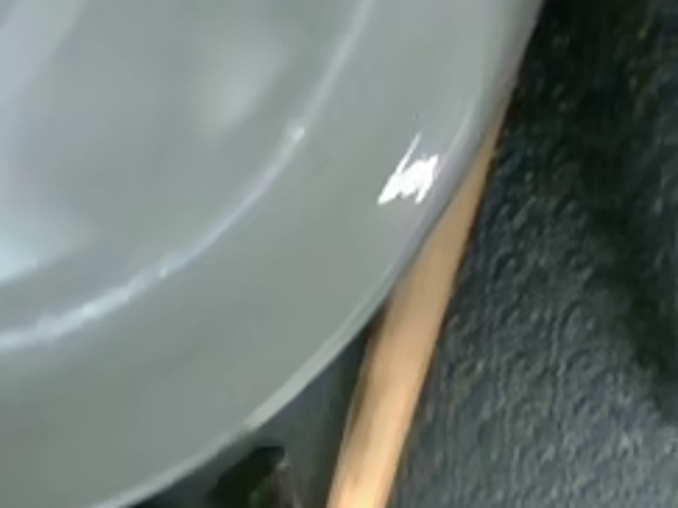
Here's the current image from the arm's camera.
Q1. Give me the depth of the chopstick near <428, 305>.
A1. About 0.101 m from the camera.

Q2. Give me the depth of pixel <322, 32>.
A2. About 0.085 m from the camera.

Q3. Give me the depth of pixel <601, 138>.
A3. About 0.089 m from the camera.

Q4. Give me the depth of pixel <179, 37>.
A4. About 0.090 m from the camera.

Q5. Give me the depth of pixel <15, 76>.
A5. About 0.097 m from the camera.

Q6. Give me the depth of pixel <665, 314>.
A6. About 0.098 m from the camera.

